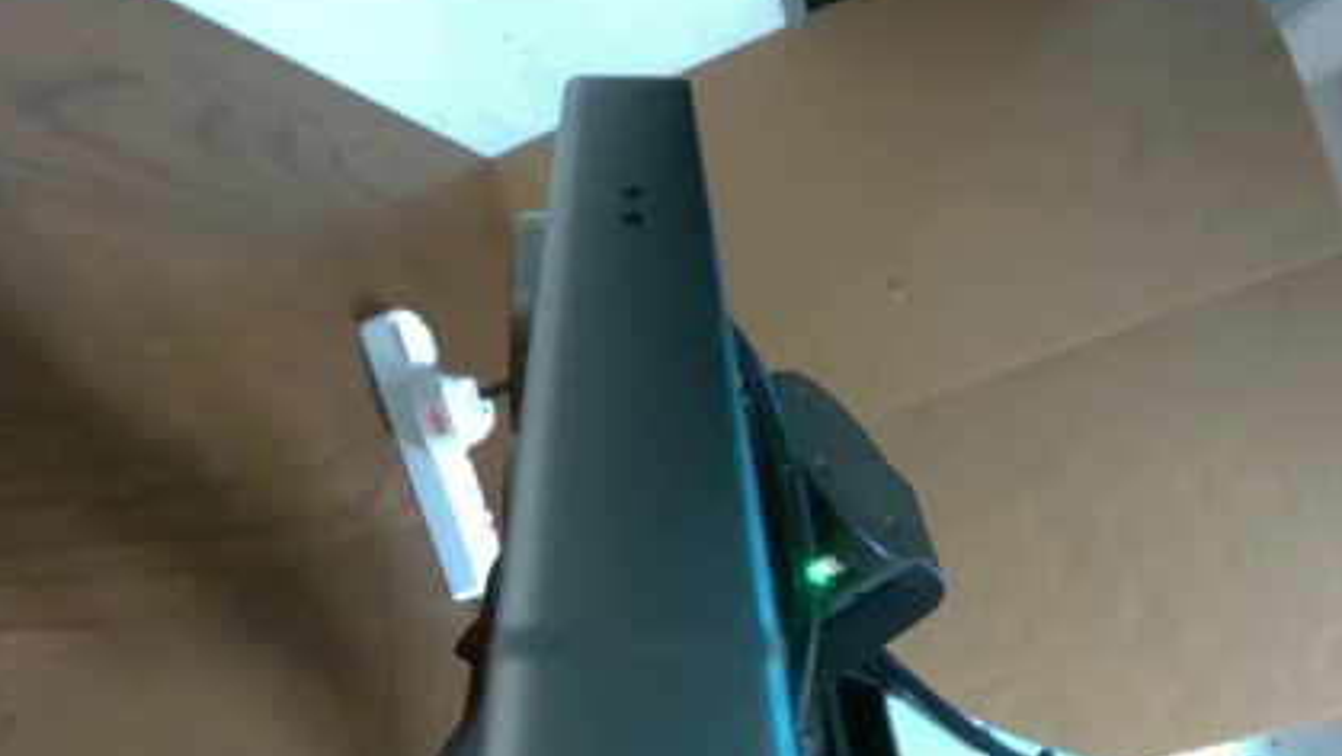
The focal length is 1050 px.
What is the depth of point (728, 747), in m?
0.062
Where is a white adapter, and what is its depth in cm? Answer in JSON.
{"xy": [443, 418], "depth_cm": 72.2}
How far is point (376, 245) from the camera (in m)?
0.813
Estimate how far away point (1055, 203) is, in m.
0.988
